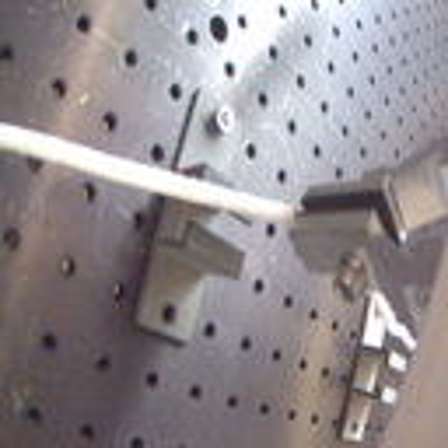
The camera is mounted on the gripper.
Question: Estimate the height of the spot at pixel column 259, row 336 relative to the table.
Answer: 0.000 m.

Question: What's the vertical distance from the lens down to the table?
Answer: 0.151 m.

